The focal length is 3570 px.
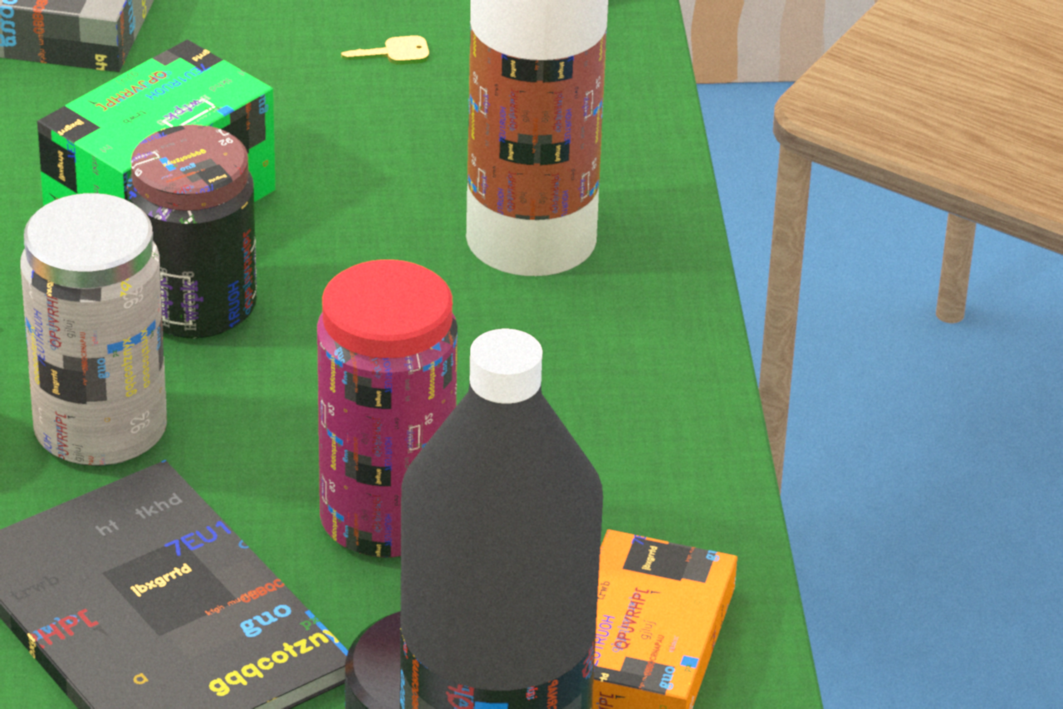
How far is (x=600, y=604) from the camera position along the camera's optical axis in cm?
180.4

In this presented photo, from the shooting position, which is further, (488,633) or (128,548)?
(128,548)

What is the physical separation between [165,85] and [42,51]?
6.64 inches

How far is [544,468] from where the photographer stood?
1.516 metres

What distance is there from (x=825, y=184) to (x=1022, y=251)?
0.218m

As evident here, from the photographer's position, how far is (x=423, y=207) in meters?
2.100

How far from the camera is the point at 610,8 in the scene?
227.0 centimetres

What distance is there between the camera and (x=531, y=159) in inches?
78.76

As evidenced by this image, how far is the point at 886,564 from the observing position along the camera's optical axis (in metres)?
3.212

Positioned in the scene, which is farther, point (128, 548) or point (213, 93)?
point (213, 93)

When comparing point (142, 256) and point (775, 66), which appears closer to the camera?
point (142, 256)

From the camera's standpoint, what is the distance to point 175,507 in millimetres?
1869

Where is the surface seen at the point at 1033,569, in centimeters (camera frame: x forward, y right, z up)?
(321.3, 45.2, -19.4)

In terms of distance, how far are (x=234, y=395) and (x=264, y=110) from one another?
19.5cm

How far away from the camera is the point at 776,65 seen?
378.4 cm

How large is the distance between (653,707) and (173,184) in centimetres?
40.7

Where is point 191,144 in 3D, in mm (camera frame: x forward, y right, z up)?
(1964, -187, 116)
